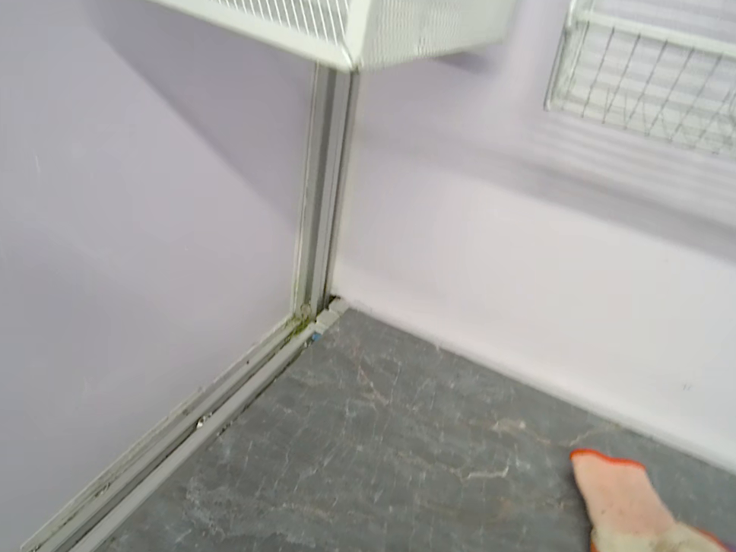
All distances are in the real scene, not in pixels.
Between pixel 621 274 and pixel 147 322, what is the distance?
16.28 inches

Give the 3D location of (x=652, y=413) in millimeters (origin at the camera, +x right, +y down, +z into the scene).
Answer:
(283, 129, 500)

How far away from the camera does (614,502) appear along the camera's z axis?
1.263ft

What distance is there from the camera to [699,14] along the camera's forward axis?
394 millimetres

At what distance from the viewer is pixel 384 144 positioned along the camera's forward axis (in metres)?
0.534

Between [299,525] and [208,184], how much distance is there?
24.2cm

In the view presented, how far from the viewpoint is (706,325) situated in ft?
1.518

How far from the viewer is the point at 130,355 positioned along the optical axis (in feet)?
1.222

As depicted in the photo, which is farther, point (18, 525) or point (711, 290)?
point (711, 290)

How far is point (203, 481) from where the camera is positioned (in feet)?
1.192

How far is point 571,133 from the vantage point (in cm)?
45.8

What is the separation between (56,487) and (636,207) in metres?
0.503

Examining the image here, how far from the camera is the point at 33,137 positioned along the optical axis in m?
0.259

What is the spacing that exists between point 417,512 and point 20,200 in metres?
0.310

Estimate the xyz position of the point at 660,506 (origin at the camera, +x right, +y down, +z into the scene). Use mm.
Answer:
(227, 168, 387)

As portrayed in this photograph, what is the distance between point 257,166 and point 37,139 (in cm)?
20.1

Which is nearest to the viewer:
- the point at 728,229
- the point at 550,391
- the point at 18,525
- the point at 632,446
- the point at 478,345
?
the point at 18,525

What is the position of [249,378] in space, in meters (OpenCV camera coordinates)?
(-0.109, 0.089, 0.470)

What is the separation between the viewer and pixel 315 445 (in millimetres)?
408

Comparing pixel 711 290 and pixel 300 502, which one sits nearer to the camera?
pixel 300 502

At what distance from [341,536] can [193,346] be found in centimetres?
19.7

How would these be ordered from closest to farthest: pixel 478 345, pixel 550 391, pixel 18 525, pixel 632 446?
1. pixel 18 525
2. pixel 632 446
3. pixel 550 391
4. pixel 478 345

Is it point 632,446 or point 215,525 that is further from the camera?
point 632,446
